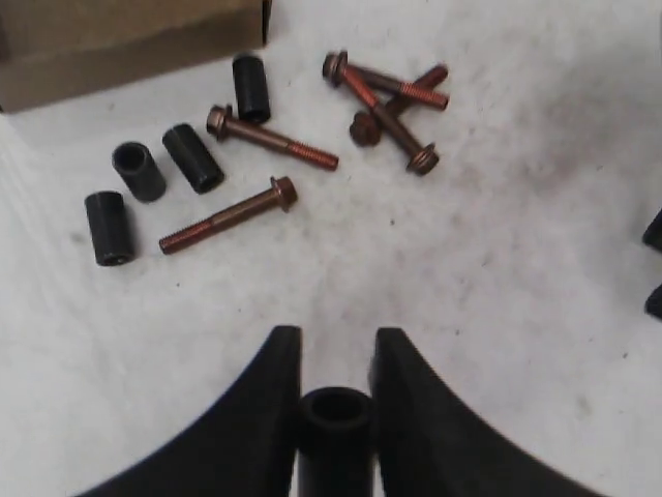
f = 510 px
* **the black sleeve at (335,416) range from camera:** 11 centimetres
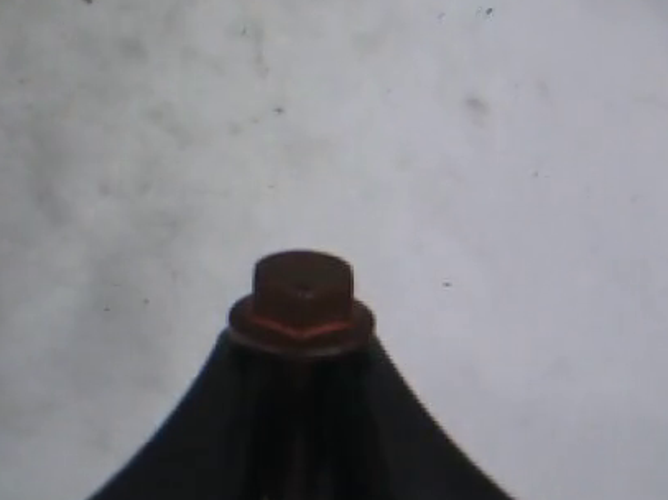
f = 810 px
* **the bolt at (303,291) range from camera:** 10 centimetres
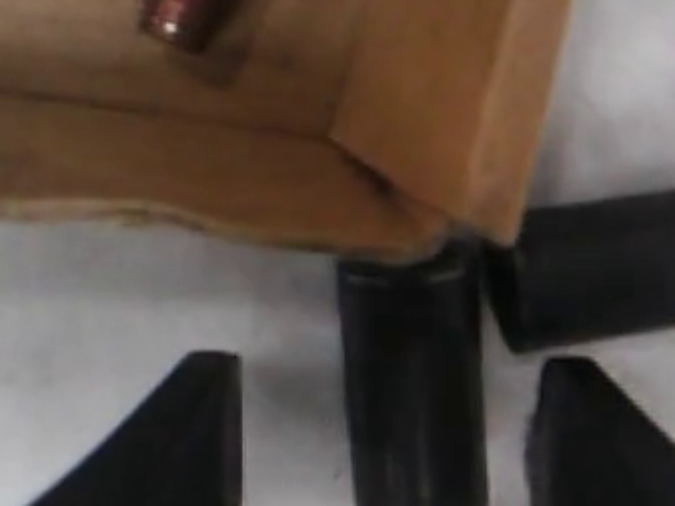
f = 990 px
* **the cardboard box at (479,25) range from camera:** 9 centimetres
